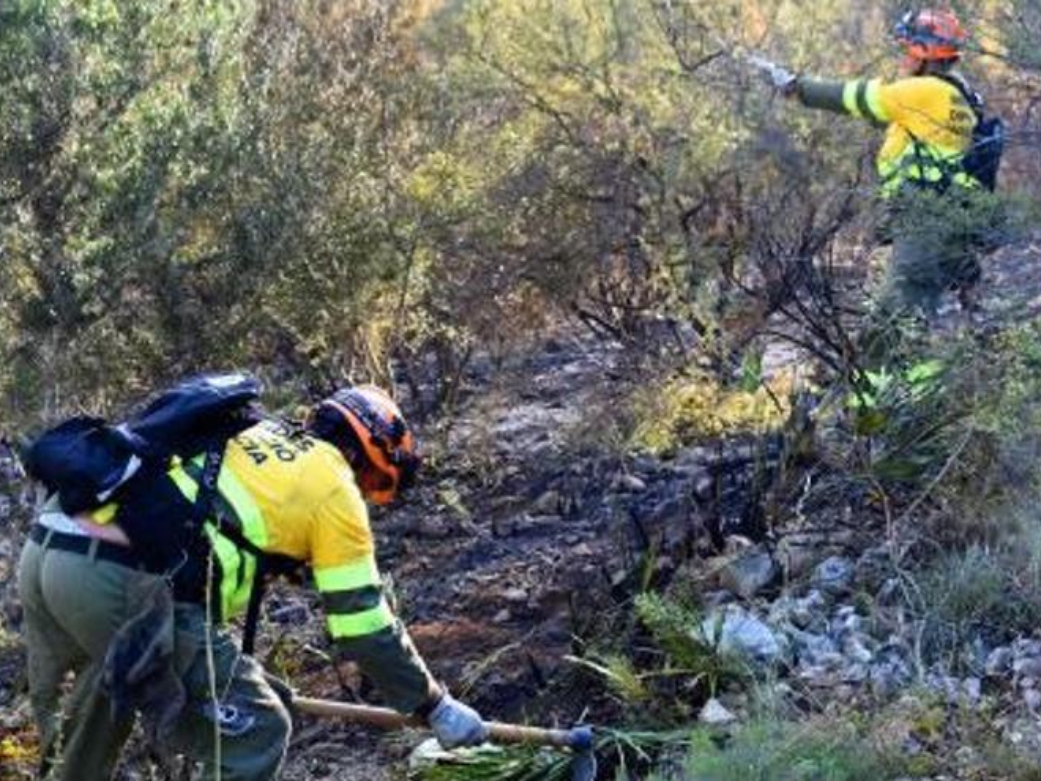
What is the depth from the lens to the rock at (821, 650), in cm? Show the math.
Edge pixels: (796, 648), (841, 654)
Real size parallel to the image plane ≈ 15.2 cm
Apparent size = √((841 − 796)² + (654 − 648)²) = 45 px
Focal length ≈ 1870 px
Depth = focal length × real size ÷ apparent size = 1870 × 15.2 ÷ 45 = 631.6 cm
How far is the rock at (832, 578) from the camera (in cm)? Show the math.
Edge pixels: (840, 556), (825, 593)
Real size parallel to the image plane ≈ 14.0 cm
Apparent size = √((840 − 825)² + (593 − 556)²) = 40 px
Depth = focal length × real size ÷ apparent size = 1870 × 14.0 ÷ 40 = 654.5 cm
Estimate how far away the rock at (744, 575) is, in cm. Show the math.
Edge pixels: (727, 590), (771, 553)
Real size parallel to the image plane ≈ 20.5 cm
Apparent size = √((771 − 727)² + (590 − 553)²) = 57 px
Depth = focal length × real size ÷ apparent size = 1870 × 20.5 ÷ 57 = 672.5 cm
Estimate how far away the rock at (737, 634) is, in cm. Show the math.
Edge pixels: (704, 618), (783, 657)
Real size parallel to the image plane ≈ 29.2 cm
Apparent size = √((783 − 704)² + (657 − 618)²) = 88 px
Depth = focal length × real size ÷ apparent size = 1870 × 29.2 ÷ 88 = 620.5 cm
